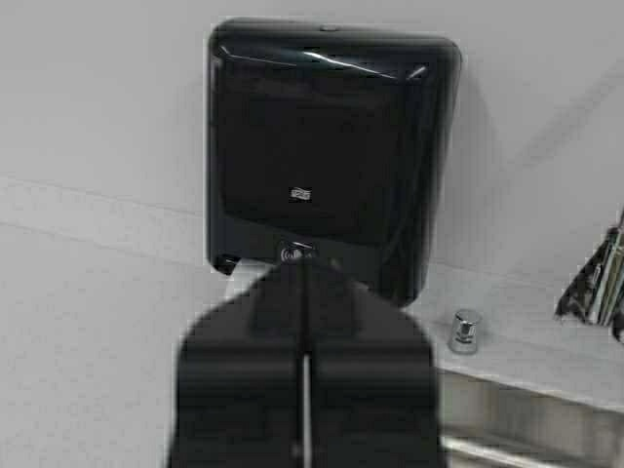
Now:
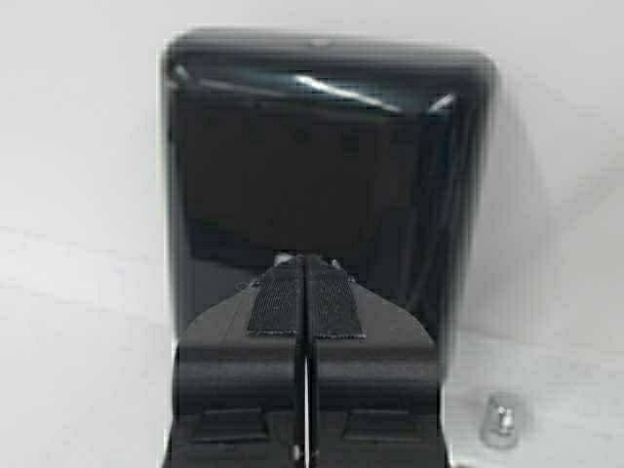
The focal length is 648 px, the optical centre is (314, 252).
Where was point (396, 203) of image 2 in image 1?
[383, 148]
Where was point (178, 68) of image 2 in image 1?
[221, 47]
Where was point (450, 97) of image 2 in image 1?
[423, 69]
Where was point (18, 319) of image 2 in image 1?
[69, 259]
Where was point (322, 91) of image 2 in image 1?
[329, 64]
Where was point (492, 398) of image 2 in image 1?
[458, 313]
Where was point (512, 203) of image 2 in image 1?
[473, 158]
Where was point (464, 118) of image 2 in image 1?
[433, 85]
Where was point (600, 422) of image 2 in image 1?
[542, 336]
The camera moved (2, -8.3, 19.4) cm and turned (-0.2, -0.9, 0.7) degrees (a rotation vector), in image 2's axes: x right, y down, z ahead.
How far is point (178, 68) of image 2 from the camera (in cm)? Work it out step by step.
Same point in image 1: (221, 47)
Lens distortion: small
Corrected for the turn = (221, 47) rotated by (0.2, 0.9, -0.7) degrees = (229, 46)
Shift in x = 229 - 178 = 51 px
Pixels from centre = 229 - 314 = -85 px
Depth = (focal length × move right - pixels from centre × move ahead) / shift = (648 × 2 - (-85) × 19.4) / 51 = (1296 - (-1649)) / 51 = 2945 / 51 = 57.7 cm
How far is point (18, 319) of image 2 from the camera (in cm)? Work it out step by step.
Same point in image 1: (69, 259)
Lens distortion: small
Corrected for the turn = (69, 259) rotated by (0.2, 0.9, -0.7) degrees = (81, 260)
Shift in x = 81 - 18 = 63 px
Pixels from centre = 81 - 314 = -233 px
Depth = (focal length × move right - pixels from centre × move ahead) / shift = (648 × 2 - (-233) × 19.4) / 63 = (1296 - (-4520.2)) / 63 = 5816.2 / 63 = 92.3 cm
